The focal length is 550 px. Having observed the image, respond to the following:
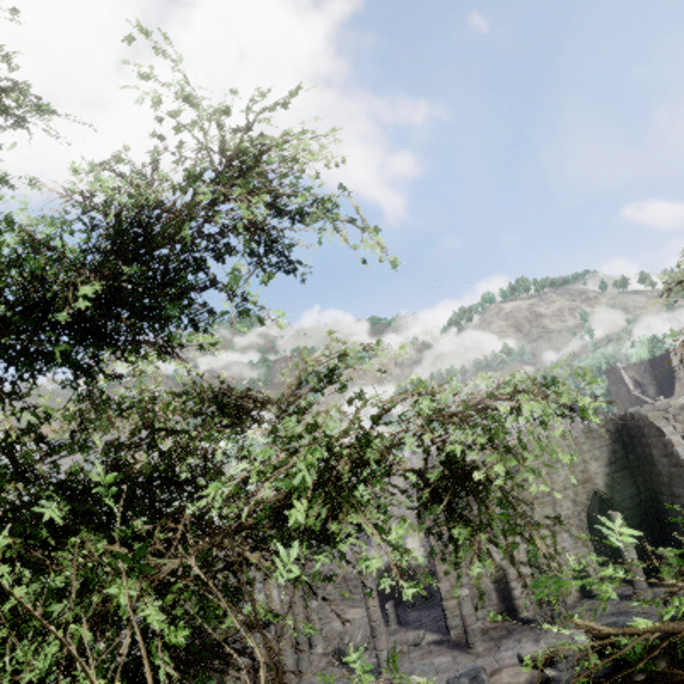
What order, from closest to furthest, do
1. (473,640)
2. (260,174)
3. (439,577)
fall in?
1. (260,174)
2. (473,640)
3. (439,577)

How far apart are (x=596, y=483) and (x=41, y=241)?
1032 inches

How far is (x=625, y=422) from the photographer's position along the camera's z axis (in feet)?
81.6

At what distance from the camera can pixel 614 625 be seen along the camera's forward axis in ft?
21.2

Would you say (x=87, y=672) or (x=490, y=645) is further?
(x=490, y=645)

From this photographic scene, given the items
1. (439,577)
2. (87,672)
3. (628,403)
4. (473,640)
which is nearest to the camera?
(87,672)

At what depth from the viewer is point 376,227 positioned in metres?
5.08

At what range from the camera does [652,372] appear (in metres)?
48.8

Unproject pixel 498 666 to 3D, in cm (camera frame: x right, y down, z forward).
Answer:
(531, 1071, 1840)

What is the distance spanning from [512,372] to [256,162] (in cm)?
256

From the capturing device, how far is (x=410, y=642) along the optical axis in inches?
960

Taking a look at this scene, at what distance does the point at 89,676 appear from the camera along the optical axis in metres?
1.06

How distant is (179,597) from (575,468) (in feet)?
81.1

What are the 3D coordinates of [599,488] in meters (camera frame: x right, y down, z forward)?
(12.08, 6.84, 24.58)

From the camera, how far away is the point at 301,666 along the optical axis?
2489 centimetres

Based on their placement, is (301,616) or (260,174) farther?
(301,616)

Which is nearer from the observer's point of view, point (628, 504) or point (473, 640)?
point (473, 640)

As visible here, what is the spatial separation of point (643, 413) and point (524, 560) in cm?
845

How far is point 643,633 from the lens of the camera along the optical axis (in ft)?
3.60

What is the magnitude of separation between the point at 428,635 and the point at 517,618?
13.3ft

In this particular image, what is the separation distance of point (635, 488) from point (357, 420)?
83.2ft

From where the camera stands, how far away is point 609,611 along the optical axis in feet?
68.6

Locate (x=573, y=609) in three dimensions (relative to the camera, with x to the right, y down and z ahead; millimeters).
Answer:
(9829, 11214, 22634)
